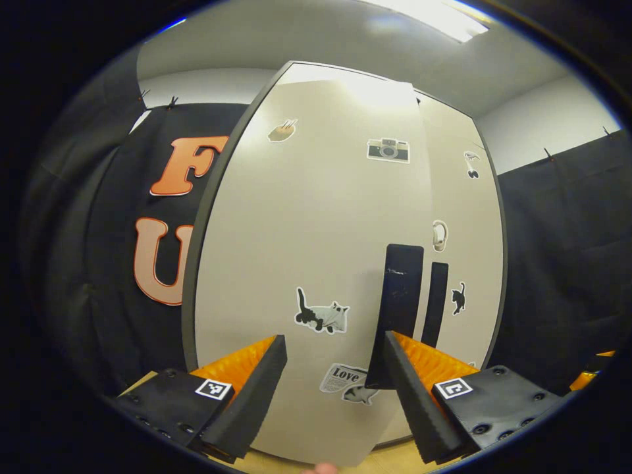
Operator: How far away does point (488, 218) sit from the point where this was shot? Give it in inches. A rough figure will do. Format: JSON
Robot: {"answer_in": 12}
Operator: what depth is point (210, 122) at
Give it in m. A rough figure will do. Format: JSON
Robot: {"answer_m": 0.73}
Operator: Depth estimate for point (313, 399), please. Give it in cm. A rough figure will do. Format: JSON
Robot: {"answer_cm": 19}
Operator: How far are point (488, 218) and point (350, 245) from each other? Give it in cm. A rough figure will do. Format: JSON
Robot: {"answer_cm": 29}
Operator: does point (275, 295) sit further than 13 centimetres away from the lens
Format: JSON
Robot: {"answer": true}
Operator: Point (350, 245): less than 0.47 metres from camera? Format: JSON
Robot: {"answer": true}
